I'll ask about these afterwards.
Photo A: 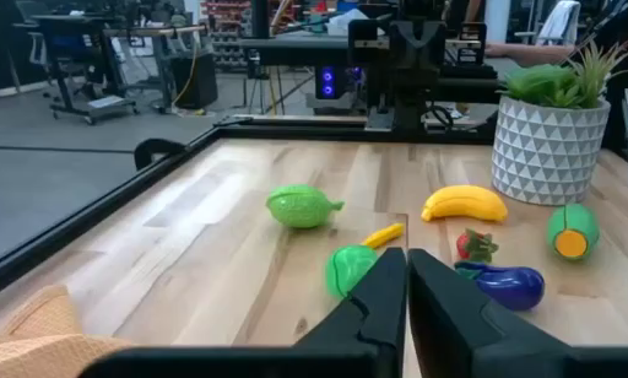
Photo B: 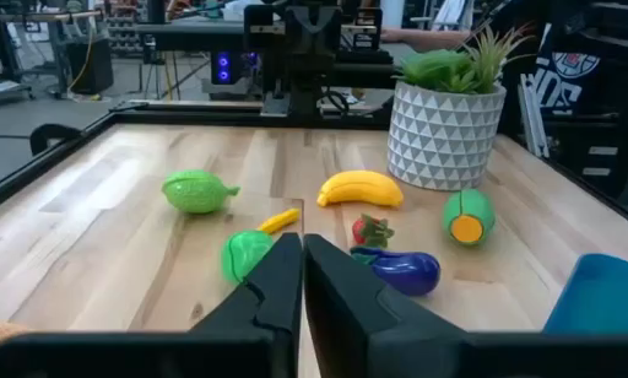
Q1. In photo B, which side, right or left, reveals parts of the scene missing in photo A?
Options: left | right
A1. right

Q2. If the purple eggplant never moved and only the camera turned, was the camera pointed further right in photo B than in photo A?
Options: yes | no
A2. yes

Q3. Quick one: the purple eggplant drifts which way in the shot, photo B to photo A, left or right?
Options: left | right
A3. right

